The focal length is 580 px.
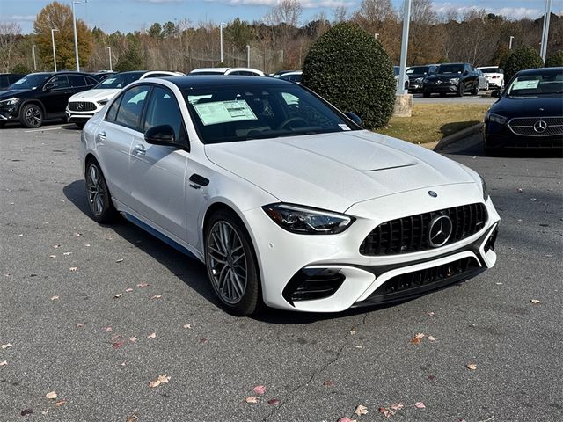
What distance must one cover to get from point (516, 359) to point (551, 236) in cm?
270

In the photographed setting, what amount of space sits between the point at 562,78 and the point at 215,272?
954 centimetres

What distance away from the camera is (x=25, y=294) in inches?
178

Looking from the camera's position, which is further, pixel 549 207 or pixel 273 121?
pixel 549 207

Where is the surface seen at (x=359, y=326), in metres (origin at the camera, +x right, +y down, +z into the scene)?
(0.51, 0.76, 3.83)

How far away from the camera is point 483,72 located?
3428cm

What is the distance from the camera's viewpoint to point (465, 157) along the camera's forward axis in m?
10.4

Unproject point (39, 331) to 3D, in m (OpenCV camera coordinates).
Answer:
(-1.61, 0.80, 3.87)

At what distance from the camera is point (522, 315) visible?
3.99 m

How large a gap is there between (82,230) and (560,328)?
4689 mm

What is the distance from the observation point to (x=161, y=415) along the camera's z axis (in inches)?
115

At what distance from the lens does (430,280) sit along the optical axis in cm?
377

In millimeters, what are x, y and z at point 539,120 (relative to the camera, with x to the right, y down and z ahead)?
(4182, -1475, 9461)

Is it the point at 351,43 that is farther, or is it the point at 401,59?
the point at 401,59

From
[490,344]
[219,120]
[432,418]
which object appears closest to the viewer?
[432,418]

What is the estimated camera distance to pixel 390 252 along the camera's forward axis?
3.55 meters

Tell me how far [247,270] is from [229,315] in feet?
1.49

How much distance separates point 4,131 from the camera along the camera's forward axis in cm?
1673

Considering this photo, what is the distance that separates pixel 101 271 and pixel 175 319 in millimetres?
1321

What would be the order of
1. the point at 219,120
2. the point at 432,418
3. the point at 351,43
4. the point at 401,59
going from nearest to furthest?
the point at 432,418 < the point at 219,120 < the point at 351,43 < the point at 401,59

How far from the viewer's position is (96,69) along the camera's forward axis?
6259 centimetres

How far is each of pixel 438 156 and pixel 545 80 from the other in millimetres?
7925

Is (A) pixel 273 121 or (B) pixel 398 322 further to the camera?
(A) pixel 273 121
